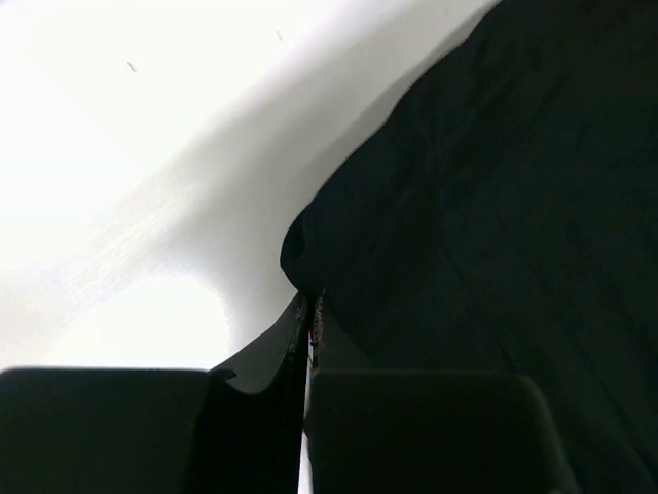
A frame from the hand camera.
Order the black fabric at [483, 206] and the spot at pixel [43, 381] by distance to the camera: which is closest? -> spot at pixel [43, 381]
Camera distance of the spot at pixel [560, 330] in millimeters? -> 255
Is the spot at pixel [355, 361] more distant from the camera than 100 mm? (yes/no) -> No.
